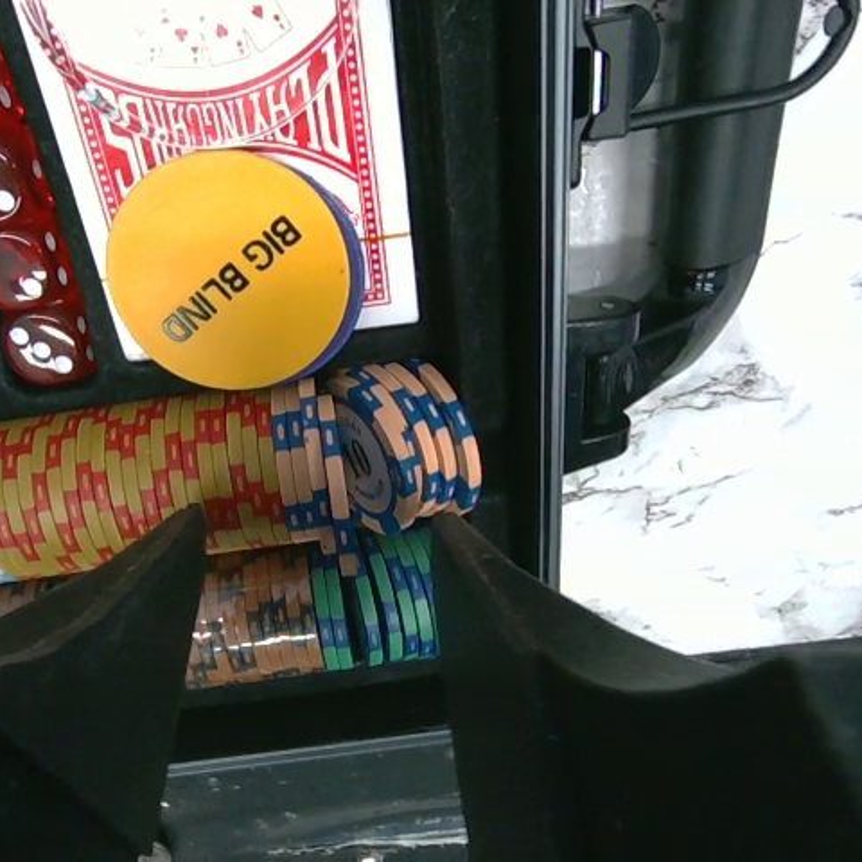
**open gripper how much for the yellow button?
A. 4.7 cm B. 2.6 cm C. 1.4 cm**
A

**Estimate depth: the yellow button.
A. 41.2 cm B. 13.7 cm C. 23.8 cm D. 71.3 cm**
B

